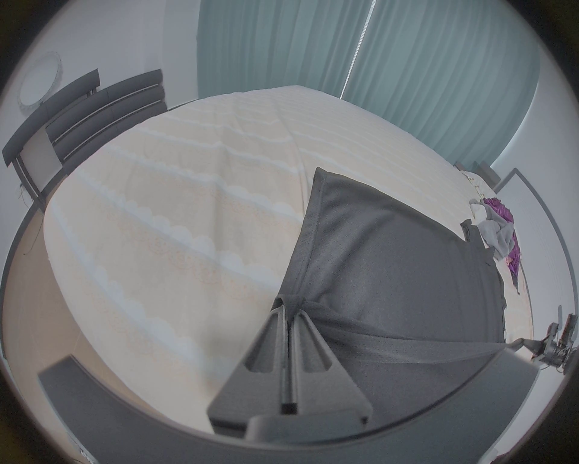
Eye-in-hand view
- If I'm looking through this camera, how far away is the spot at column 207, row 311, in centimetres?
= 10.2
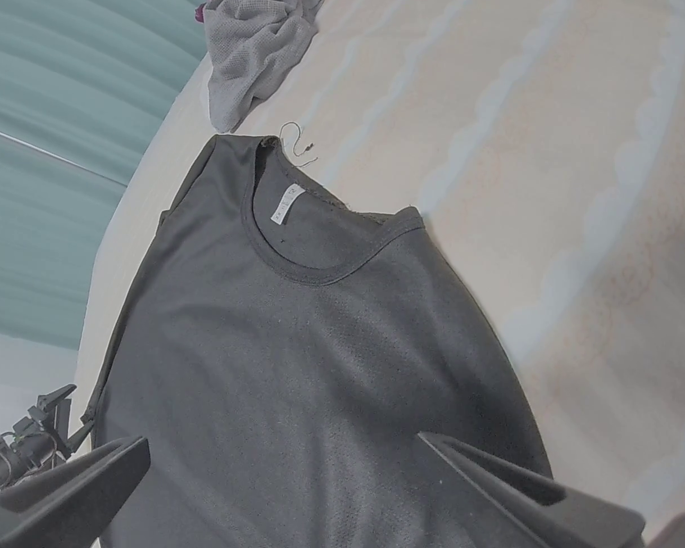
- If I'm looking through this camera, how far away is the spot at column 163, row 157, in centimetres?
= 63.2
